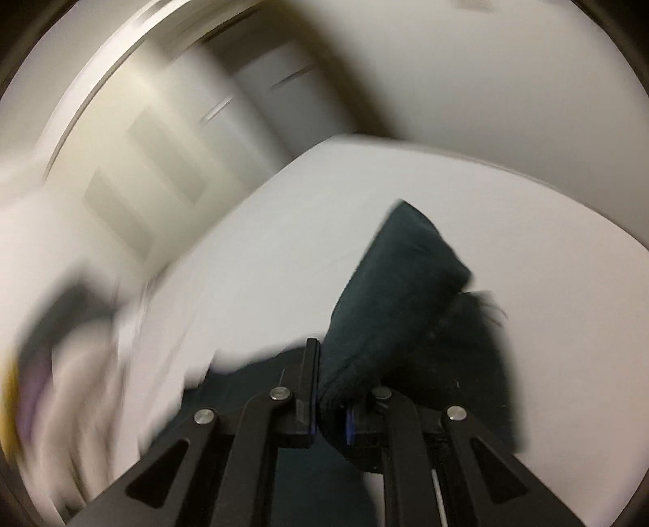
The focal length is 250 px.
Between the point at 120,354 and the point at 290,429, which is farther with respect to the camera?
the point at 120,354

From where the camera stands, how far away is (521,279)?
175 millimetres

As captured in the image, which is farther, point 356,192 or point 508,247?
point 356,192

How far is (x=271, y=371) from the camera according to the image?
297mm

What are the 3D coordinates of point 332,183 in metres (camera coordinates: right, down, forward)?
(0.021, -0.242, 0.598)

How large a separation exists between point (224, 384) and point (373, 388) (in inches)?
12.94

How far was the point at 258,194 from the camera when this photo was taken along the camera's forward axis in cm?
105.2

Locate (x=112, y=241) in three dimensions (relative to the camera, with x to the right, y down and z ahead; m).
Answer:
(-2.095, -0.375, 1.782)

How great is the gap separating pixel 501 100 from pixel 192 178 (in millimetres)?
2236

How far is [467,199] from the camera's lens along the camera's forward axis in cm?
27.8

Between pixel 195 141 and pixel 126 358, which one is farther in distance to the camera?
pixel 195 141

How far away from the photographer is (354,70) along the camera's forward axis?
1.389 metres

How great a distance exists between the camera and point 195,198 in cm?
190.8

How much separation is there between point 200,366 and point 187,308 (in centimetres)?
32.3

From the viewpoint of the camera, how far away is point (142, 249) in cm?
195.9

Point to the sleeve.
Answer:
(405, 283)

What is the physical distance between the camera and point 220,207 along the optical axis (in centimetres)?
203.2

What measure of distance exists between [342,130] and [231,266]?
227.2 cm
